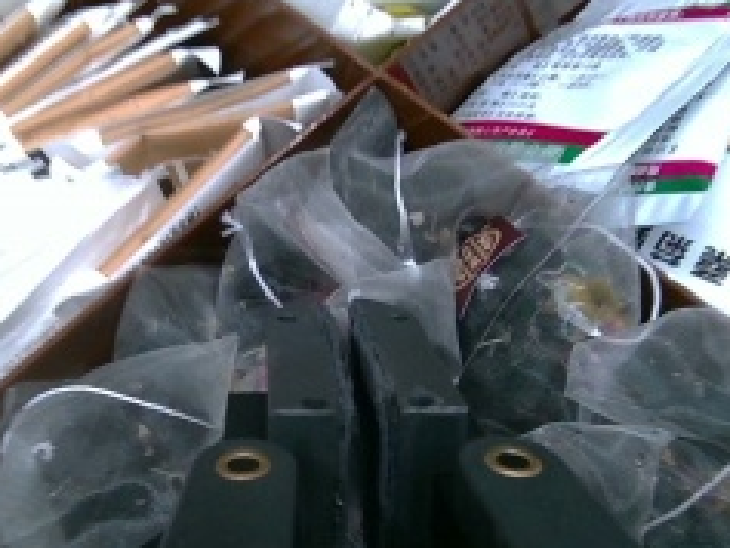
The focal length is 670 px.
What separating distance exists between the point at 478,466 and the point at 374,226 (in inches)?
2.73

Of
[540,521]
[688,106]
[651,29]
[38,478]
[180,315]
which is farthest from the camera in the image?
[651,29]

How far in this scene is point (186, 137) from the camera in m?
0.141

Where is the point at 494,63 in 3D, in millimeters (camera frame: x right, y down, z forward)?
(35, -59, 196)

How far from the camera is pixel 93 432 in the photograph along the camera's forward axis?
0.113m

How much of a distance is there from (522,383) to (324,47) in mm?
87

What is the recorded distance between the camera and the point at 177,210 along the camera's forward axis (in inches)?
5.24

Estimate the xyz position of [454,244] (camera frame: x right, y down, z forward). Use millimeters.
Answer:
(17, -5, 132)

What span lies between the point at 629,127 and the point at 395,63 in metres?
0.052

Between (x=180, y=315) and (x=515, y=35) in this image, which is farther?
(x=515, y=35)

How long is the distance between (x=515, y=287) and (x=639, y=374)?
25mm

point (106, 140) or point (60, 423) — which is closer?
point (60, 423)

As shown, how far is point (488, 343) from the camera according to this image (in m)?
0.127

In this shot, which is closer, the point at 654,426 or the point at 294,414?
the point at 294,414

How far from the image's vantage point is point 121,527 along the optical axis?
90mm

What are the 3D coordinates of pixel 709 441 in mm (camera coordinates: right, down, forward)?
(56, 28, 116)

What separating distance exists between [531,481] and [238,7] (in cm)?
14.2

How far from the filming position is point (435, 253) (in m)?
0.131

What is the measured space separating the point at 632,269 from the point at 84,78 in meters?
0.138

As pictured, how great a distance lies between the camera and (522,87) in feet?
0.600

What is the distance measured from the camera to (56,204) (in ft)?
0.431

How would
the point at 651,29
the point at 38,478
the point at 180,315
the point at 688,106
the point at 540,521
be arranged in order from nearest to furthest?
the point at 540,521, the point at 38,478, the point at 180,315, the point at 688,106, the point at 651,29

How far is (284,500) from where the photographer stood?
62 mm
